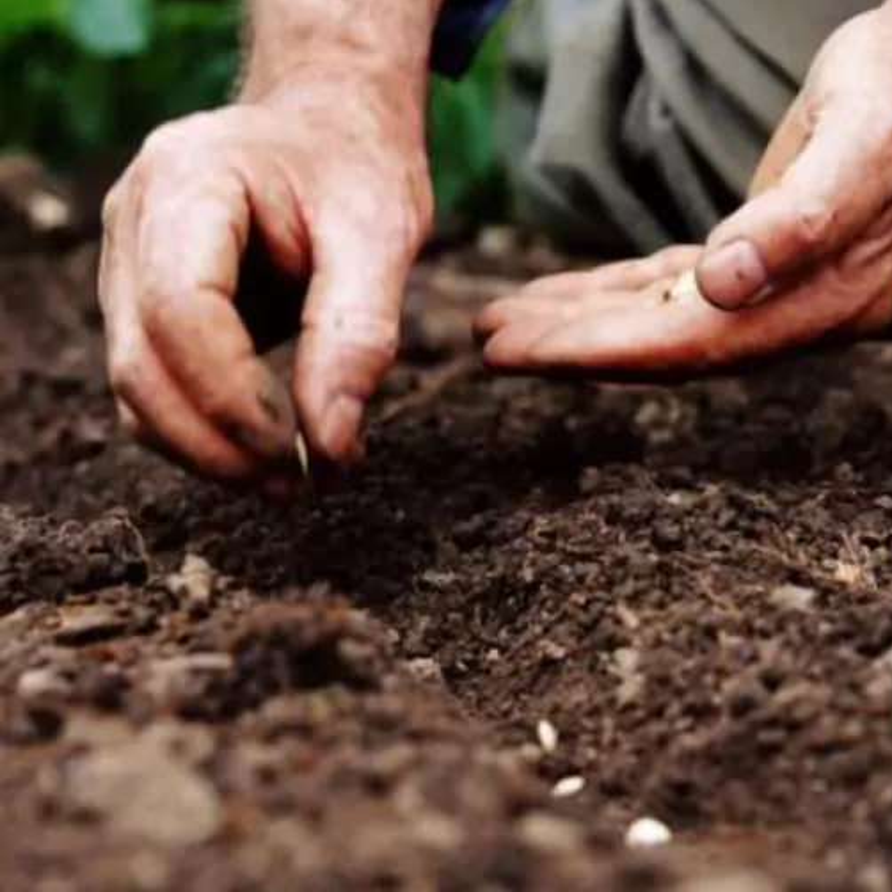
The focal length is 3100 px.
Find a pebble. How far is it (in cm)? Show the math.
Pixel: (146, 793)
Opposite edges: (71, 766), (221, 821)
Size in the image = √((221 − 71)² + (821 − 766)²) = 160 px
True size ≈ 5.0 cm
Depth = focal length × true size ÷ size in the image = 3100 × 5.0 ÷ 160 = 96.9 cm
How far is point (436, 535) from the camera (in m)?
1.33
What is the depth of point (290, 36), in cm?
145.9
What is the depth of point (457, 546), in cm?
132.0
